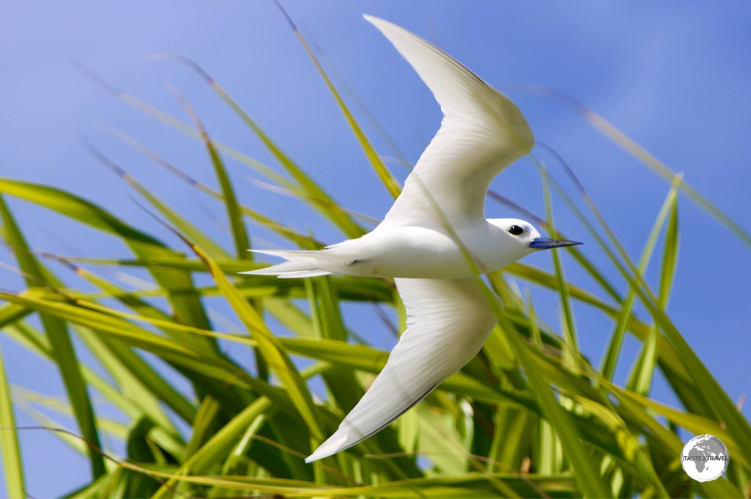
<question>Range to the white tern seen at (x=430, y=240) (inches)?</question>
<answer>Its depth is about 37.4 in.</answer>
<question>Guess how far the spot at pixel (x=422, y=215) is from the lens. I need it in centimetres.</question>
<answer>Looks like 98.4 cm.</answer>
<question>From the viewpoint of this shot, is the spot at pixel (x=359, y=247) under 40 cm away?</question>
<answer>No.</answer>
